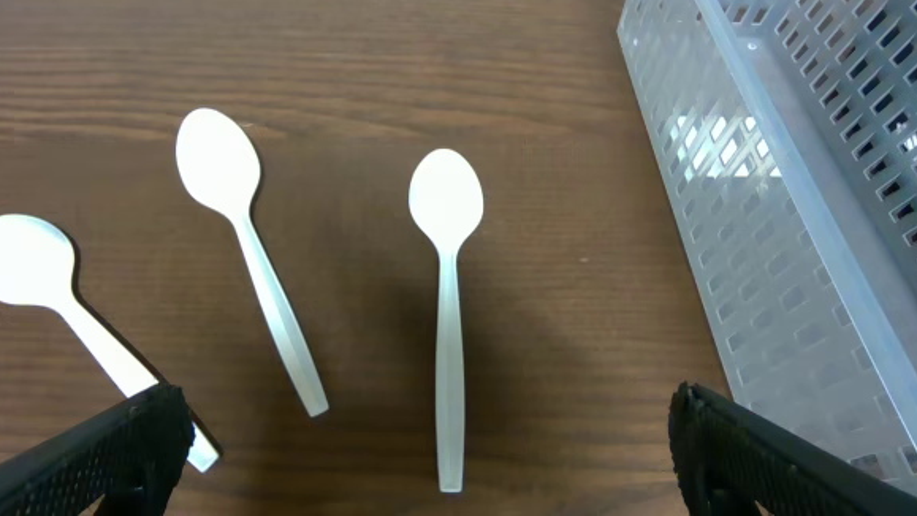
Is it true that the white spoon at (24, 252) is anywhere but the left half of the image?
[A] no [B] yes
A

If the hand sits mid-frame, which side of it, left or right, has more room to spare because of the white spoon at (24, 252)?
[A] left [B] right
B

